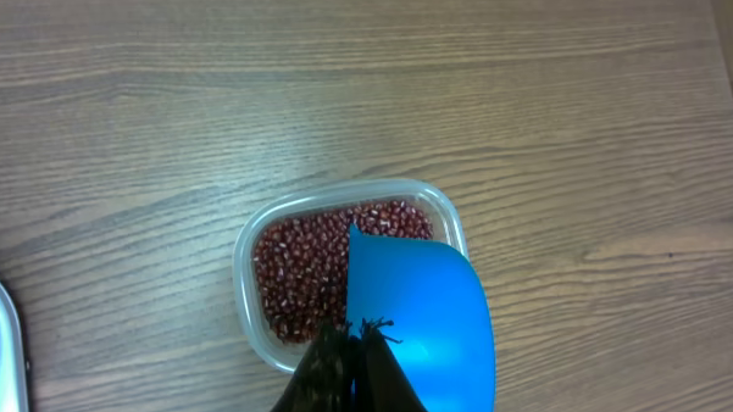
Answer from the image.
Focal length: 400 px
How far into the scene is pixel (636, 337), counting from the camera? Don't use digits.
Four hundred five millimetres.
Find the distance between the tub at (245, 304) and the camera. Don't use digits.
Two hundred forty-six millimetres.
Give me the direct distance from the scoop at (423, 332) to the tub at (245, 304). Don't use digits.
One hundred seventy millimetres.
